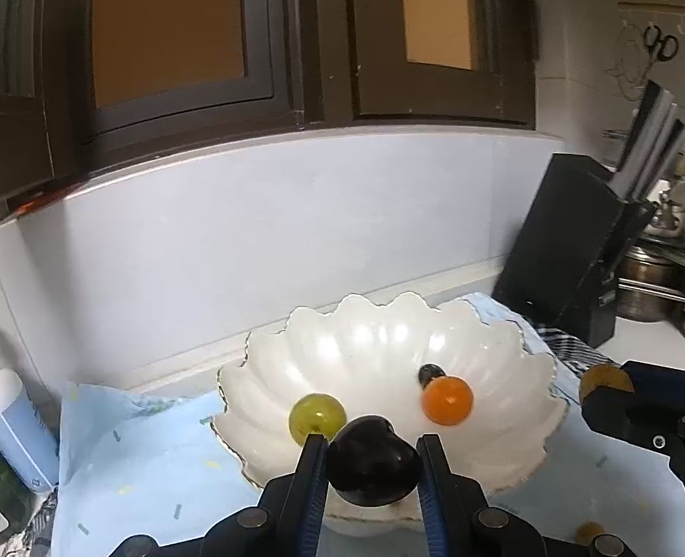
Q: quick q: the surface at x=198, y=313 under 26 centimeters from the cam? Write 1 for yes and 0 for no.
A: 0
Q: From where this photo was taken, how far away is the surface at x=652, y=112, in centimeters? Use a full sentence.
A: From the lens, the surface at x=652, y=112 is about 26 centimeters away.
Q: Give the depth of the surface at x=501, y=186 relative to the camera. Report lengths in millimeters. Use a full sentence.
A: In this image, the depth of the surface at x=501, y=186 is roughly 510 millimeters.
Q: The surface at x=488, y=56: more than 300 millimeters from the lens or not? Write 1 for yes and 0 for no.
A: 1
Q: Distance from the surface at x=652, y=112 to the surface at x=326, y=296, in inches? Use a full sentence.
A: The Euclidean distance from the surface at x=326, y=296 to the surface at x=652, y=112 measures 16 inches.
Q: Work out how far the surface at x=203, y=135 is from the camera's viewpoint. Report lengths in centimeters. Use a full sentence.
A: Seen from the camera, the surface at x=203, y=135 lies at a depth of 44 centimeters.
